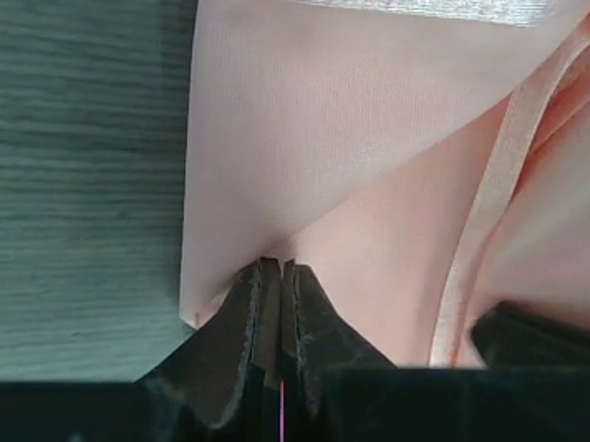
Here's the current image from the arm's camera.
Prompt: Nearer to camera: the spot at (284, 32), or the spot at (282, 267)?
Response: spot at (284, 32)

Prompt: Quick sanity check: the spot at (4, 106) more than 60mm out from the camera? Reply YES or NO.
Response: YES

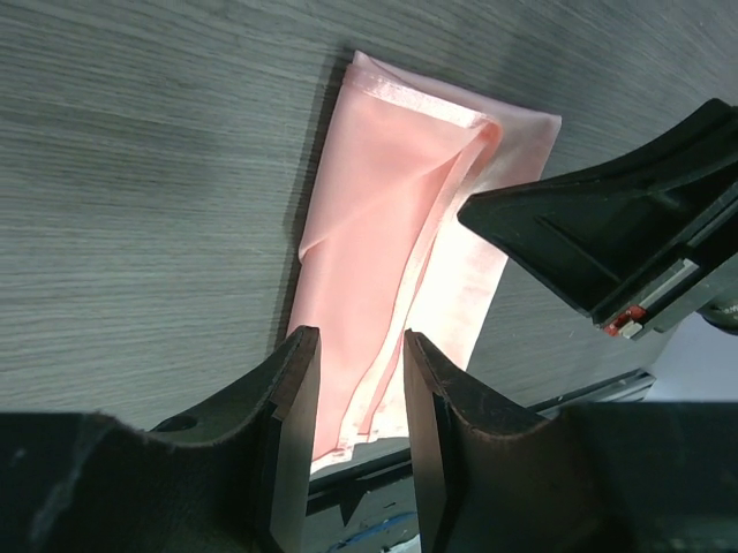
Prompt: Nearer to camera: the spot at (574, 119), or the spot at (554, 319)?
Response: spot at (574, 119)

Prompt: Quick sanity check: the spot at (462, 427) more than 160mm out from the camera? Reply YES or NO.
Response: NO

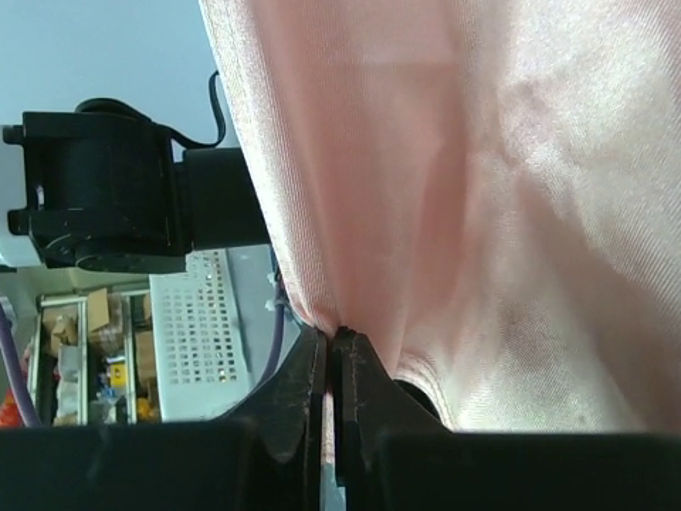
Prompt: Nearer to camera: the spot at (121, 253), or the spot at (287, 209)?
Response: spot at (287, 209)

Prompt: Quick sanity check: the spot at (592, 100) more than 200mm out from the camera? Reply YES or NO.
Response: NO

